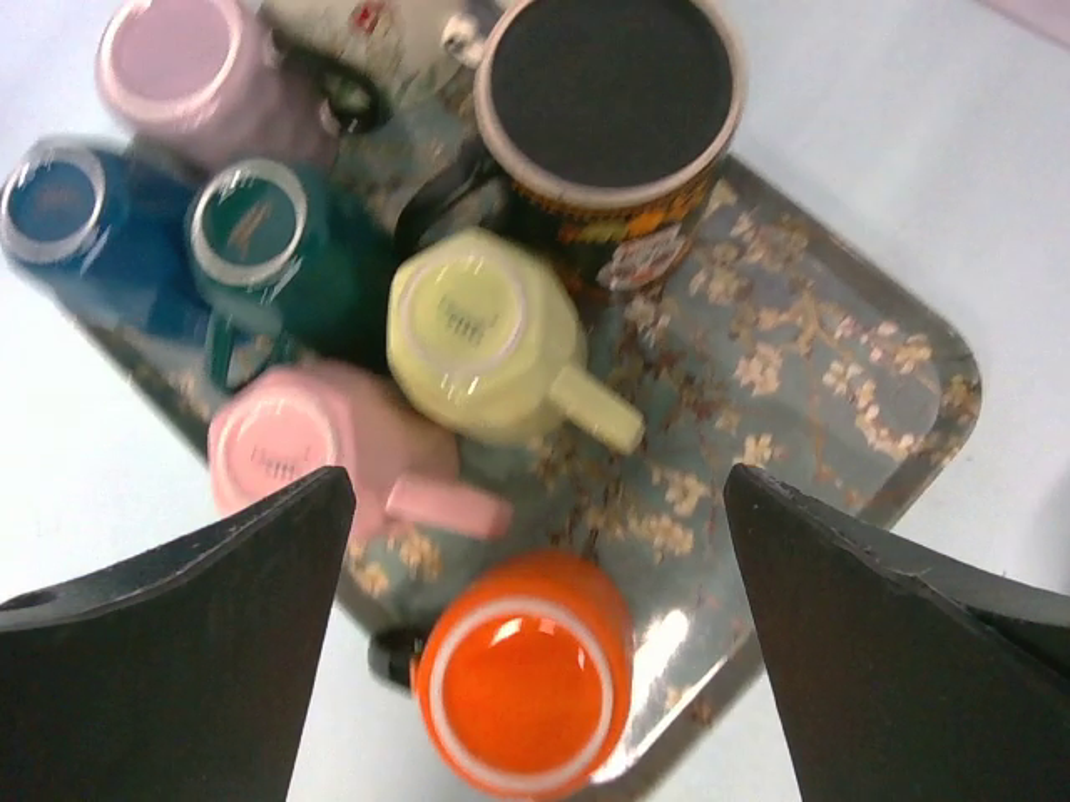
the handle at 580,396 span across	0.8 inches
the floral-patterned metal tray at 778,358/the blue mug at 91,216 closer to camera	the blue mug
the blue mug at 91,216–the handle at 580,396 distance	8.3 inches
